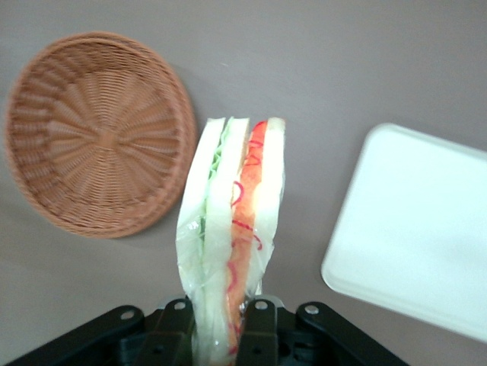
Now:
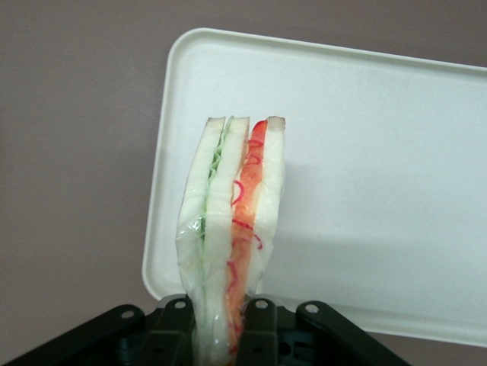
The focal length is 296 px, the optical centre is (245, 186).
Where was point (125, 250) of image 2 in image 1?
[309, 250]
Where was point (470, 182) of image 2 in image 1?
out of view
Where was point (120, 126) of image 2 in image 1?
[323, 173]
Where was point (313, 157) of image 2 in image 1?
[445, 215]
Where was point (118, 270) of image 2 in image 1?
[302, 262]
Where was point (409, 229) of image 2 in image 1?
out of view
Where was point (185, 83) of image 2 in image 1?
[372, 154]
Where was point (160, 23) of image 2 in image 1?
[363, 112]
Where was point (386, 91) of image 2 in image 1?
out of view
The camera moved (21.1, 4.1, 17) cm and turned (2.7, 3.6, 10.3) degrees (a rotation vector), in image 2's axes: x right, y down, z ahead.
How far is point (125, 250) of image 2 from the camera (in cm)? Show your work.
Same point in image 1: (309, 250)
Lens distortion: small
Corrected for the turn = (309, 250) rotated by (-2.7, -3.6, -10.3) degrees = (302, 253)
Disparity in x = 302 - 125 = 177 px
Pixels from centre = 302 - 245 = 57 px
Depth = (focal length × move right - pixels from centre × move ahead) / disparity = (296 × 21.1 - 57 × 17) / 177 = (6245.6 - 969) / 177 = 5276.6 / 177 = 29.8 cm
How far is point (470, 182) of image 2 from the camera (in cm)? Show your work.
Same point in image 1: out of view, so can't triangulate
Depth by eye ≈ 28.9 cm
